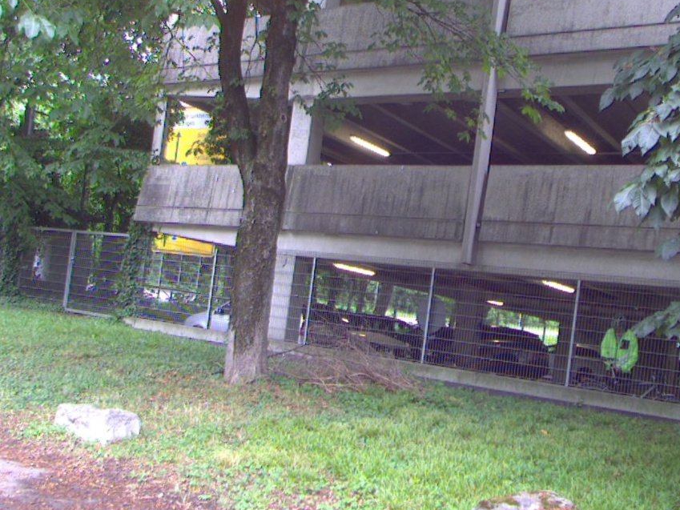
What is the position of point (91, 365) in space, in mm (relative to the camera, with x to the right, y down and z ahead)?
(-3035, 1330, 10007)

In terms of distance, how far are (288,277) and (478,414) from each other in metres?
7.11

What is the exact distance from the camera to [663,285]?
35.2 feet

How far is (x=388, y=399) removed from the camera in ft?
28.5

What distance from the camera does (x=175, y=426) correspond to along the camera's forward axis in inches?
282

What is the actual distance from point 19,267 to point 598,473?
17022 mm

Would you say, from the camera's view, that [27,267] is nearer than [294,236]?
No

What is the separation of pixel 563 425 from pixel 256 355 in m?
3.46

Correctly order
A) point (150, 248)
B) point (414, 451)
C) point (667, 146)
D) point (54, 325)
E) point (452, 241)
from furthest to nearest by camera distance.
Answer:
point (150, 248)
point (54, 325)
point (452, 241)
point (414, 451)
point (667, 146)

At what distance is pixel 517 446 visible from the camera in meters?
6.75

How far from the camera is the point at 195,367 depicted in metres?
10.6

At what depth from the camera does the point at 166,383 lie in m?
9.19

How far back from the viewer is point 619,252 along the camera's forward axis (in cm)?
1120

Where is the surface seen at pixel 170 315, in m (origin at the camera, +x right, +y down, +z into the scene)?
(-3.79, 1.34, 18.20)

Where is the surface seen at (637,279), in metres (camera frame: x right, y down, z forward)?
(4.25, 0.34, 10.96)

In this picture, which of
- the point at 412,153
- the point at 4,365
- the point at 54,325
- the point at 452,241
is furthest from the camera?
the point at 412,153

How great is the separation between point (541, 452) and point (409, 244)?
7.07m

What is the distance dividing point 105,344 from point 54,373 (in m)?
3.16

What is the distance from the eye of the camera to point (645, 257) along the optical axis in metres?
10.9

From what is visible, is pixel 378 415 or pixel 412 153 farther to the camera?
pixel 412 153

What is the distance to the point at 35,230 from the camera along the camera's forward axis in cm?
1992

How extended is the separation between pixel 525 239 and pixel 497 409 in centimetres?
357
